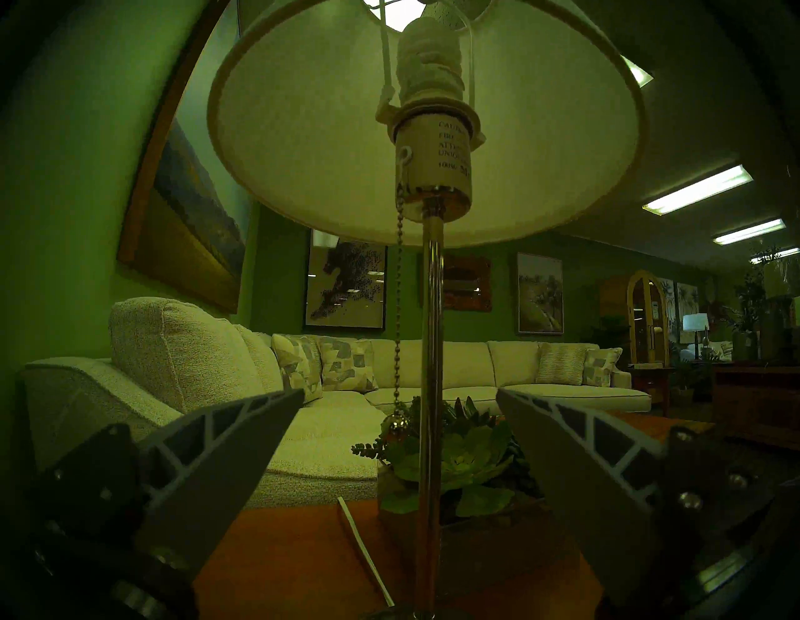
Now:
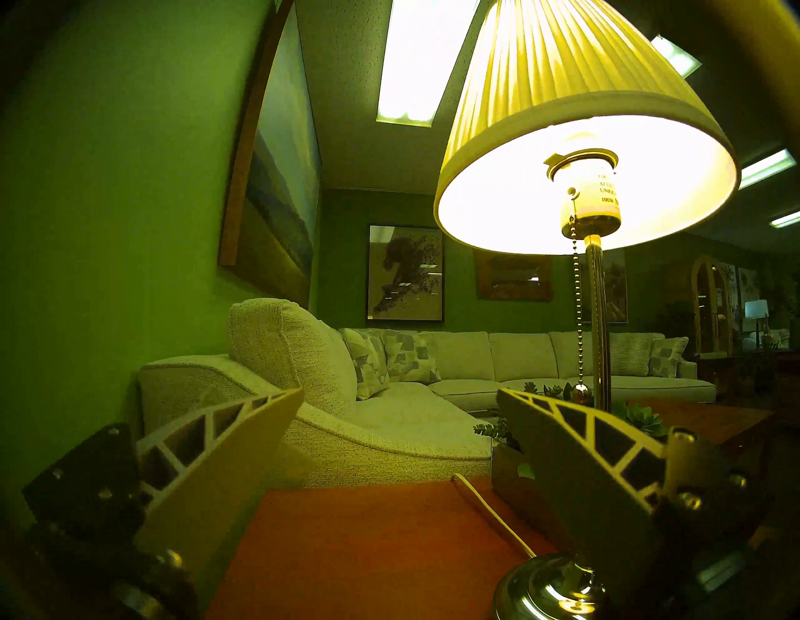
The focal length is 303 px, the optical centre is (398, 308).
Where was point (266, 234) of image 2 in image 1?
[179, 230]
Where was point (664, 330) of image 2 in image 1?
[598, 341]
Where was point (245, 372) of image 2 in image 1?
[117, 378]
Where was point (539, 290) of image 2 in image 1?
[478, 300]
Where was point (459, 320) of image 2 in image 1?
[400, 328]
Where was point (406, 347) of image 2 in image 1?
[342, 355]
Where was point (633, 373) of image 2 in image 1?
[567, 382]
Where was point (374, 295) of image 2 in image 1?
[312, 300]
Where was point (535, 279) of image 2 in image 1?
[477, 290]
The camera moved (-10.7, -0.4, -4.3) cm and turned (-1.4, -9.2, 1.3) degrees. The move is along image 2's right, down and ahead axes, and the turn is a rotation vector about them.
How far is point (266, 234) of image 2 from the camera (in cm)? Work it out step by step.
In image 1: (179, 230)
Lens distortion: too large to triangulate
Depth by eye ≈ 113.0 cm
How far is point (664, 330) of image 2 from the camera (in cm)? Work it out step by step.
In image 1: (598, 341)
Lens distortion: too large to triangulate
Depth by eye ≈ 342.7 cm
